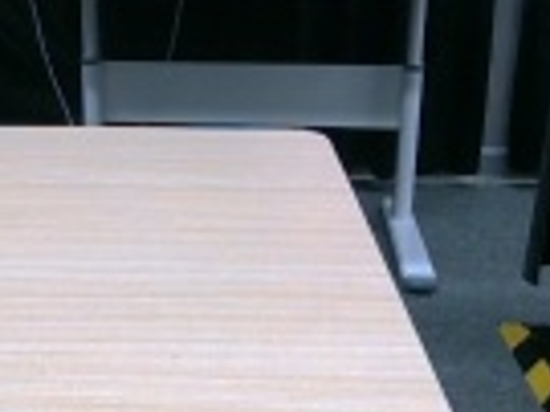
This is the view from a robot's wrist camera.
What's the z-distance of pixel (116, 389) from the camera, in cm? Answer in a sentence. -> Looking through the camera, pixel (116, 389) is about 26.0cm away.
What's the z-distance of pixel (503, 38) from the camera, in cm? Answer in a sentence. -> Looking through the camera, pixel (503, 38) is about 241.7cm away.
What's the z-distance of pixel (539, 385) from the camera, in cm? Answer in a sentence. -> Looking through the camera, pixel (539, 385) is about 148.9cm away.
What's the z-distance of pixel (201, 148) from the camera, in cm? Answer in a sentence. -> Looking through the camera, pixel (201, 148) is about 51.6cm away.
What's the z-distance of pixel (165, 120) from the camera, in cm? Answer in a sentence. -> Looking through the camera, pixel (165, 120) is about 209.4cm away.
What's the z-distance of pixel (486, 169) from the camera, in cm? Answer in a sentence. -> Looking through the camera, pixel (486, 169) is about 252.8cm away.
